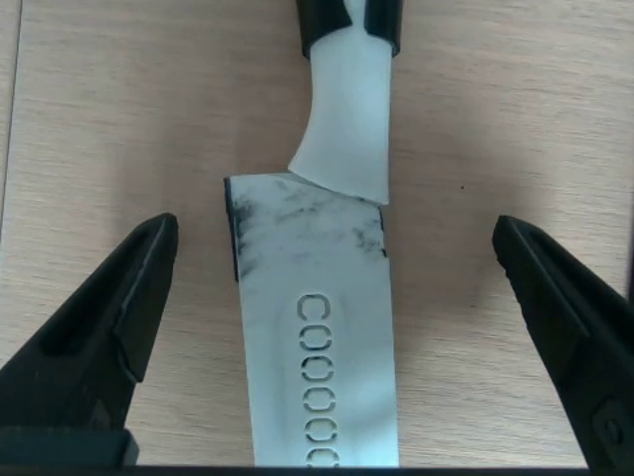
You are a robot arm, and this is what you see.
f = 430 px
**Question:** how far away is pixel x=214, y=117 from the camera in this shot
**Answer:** Seen from the camera, pixel x=214, y=117 lies at a depth of 14.3 cm.

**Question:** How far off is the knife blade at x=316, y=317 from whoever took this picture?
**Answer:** Looking through the camera, the knife blade at x=316, y=317 is about 12.6 cm away.

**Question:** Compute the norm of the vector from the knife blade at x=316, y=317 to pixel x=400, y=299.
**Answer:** distance from the knife blade at x=316, y=317 to pixel x=400, y=299 is roughly 3.2 cm

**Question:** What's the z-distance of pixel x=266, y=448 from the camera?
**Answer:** In this image, the depth of pixel x=266, y=448 is roughly 12.9 cm.

